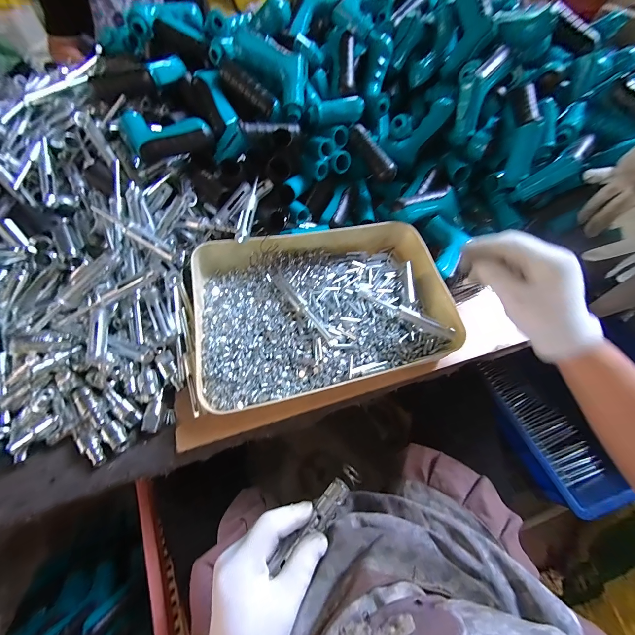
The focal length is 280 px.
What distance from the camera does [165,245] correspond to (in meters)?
0.362

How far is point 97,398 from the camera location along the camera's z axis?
0.320 meters

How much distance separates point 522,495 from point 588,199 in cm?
57.1

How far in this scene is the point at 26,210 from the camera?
405 mm

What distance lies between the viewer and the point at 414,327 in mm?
369

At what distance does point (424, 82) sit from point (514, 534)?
2.413 feet

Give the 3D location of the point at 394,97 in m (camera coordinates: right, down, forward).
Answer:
(0.147, -0.422, 0.529)

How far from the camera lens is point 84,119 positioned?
0.415 m

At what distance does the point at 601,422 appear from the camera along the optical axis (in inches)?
10.48

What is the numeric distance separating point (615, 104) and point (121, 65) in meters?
0.770

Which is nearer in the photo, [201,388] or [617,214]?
[201,388]

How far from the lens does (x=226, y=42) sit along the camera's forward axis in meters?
0.421

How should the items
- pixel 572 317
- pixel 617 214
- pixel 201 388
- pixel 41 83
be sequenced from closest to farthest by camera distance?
1. pixel 572 317
2. pixel 201 388
3. pixel 617 214
4. pixel 41 83

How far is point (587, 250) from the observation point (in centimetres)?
44.0

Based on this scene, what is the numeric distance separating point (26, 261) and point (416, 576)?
2.087 ft

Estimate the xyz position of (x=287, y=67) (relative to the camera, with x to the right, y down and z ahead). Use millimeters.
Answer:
(-45, -376, 415)

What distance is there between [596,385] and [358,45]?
62.6 centimetres

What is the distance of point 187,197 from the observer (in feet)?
1.314

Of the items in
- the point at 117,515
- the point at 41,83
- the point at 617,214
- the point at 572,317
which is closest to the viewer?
the point at 572,317

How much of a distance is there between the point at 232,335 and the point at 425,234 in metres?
0.344

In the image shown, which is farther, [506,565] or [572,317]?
[506,565]

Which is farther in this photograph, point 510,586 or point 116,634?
point 116,634

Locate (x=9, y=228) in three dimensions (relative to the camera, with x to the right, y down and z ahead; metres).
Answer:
(-0.429, -0.124, 0.384)
